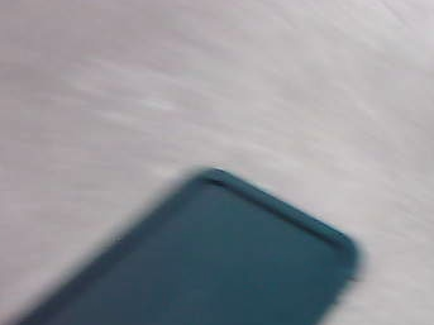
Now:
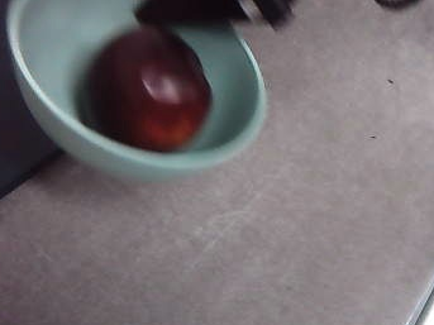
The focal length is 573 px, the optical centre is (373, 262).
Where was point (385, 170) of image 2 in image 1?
out of view
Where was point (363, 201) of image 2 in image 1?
out of view
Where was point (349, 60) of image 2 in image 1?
out of view
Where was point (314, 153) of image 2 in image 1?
out of view
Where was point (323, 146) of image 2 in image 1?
out of view
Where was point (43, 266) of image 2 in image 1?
out of view
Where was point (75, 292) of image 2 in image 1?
out of view
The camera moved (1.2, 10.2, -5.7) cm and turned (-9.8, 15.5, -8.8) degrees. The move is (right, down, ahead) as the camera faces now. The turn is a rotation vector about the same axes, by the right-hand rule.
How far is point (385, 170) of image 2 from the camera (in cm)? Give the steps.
Match in image 1: out of view, so can't triangulate
Estimated depth ≈ 48.3 cm
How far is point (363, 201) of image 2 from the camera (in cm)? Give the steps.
Match in image 1: out of view, so can't triangulate
Estimated depth ≈ 45.9 cm
